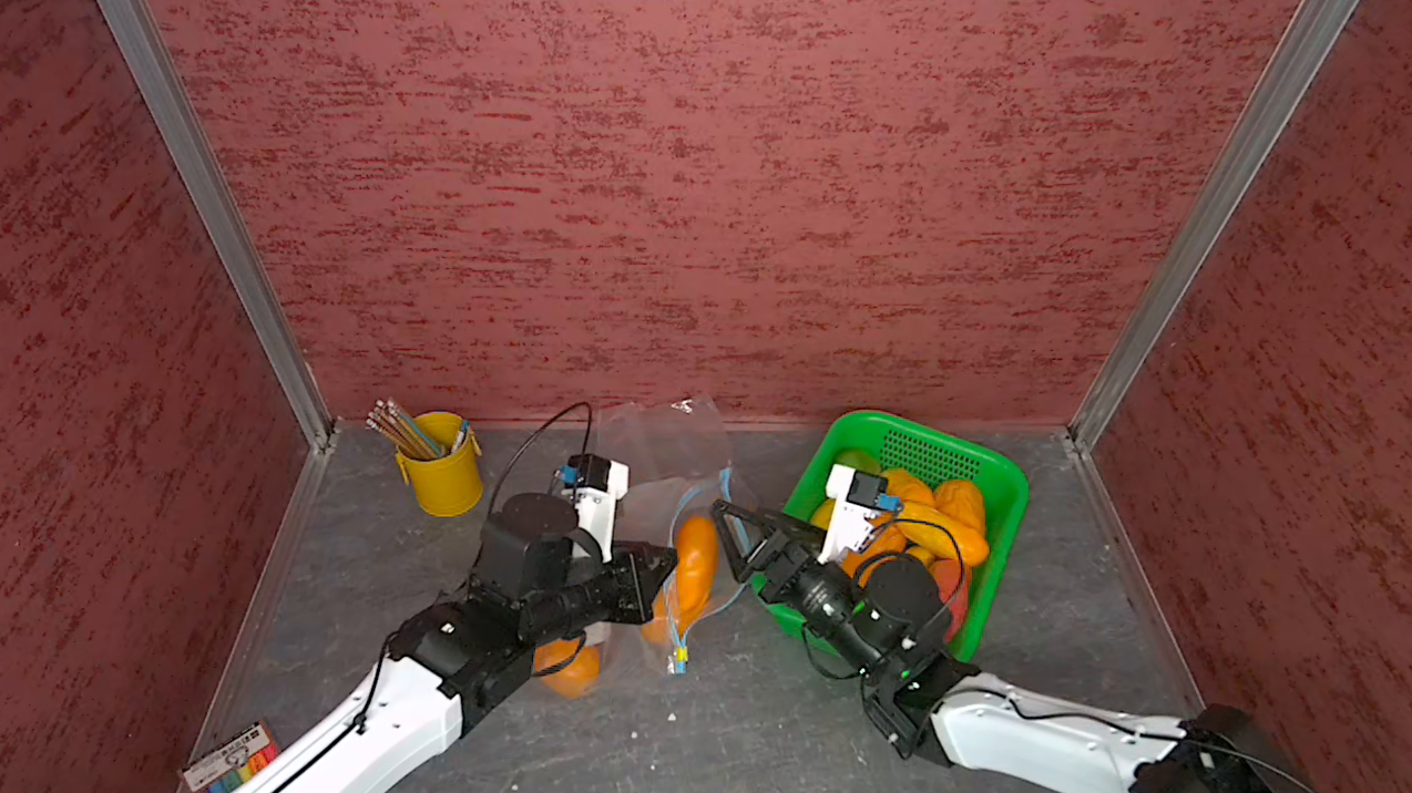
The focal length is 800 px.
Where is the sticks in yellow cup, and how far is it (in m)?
(385, 415), 0.998 m
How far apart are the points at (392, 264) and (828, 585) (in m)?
0.709
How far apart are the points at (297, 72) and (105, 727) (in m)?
0.710
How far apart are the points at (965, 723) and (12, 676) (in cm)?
79.0
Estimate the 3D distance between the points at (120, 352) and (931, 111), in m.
0.898
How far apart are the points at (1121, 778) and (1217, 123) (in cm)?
80.8
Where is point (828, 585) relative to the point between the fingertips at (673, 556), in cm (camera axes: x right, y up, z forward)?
13.8, -2.2, -5.2
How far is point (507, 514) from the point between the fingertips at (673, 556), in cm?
22.4
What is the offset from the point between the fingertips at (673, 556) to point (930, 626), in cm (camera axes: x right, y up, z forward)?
19.7, -4.4, -14.9
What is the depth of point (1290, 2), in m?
0.812
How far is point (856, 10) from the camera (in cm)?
80.4
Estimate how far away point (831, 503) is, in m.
0.725
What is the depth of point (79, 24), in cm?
76.4
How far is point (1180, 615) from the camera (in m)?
1.052
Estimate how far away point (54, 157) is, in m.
0.733
